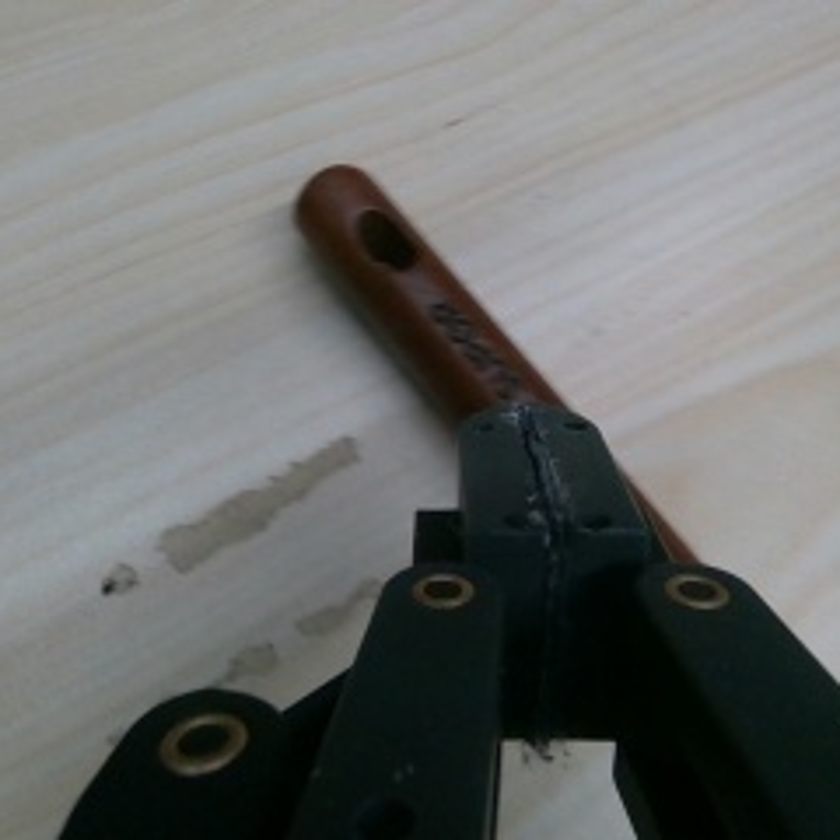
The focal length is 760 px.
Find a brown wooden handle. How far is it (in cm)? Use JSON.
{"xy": [456, 355], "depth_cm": 12.7}
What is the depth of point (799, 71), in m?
0.19
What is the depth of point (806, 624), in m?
0.14
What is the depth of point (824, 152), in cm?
17.8
